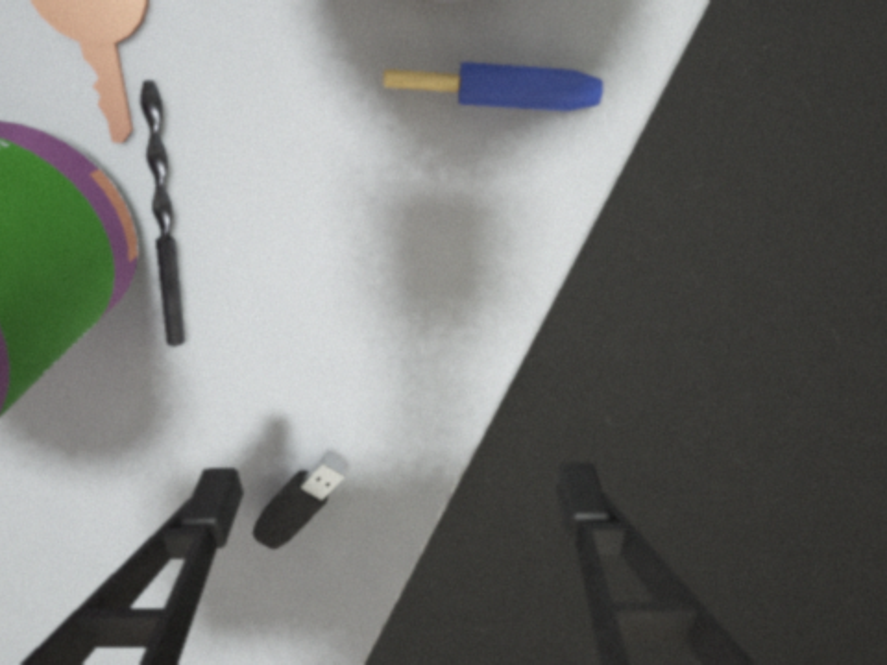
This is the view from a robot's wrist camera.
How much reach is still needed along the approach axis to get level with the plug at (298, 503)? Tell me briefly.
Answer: The plug at (298, 503) is 1.3 in ahead.
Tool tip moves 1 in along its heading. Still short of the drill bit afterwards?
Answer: Yes.
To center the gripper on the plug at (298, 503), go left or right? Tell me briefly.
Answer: Confirmed: left.
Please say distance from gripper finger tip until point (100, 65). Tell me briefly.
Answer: approx 4.5 in
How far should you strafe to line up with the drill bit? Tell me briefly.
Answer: 2.4 in to the left to line up with the drill bit.
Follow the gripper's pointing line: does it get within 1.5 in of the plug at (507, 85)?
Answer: No.
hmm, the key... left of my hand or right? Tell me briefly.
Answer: For the key, it's left.
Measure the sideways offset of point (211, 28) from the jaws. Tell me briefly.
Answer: Just about 1.7 in to the left.
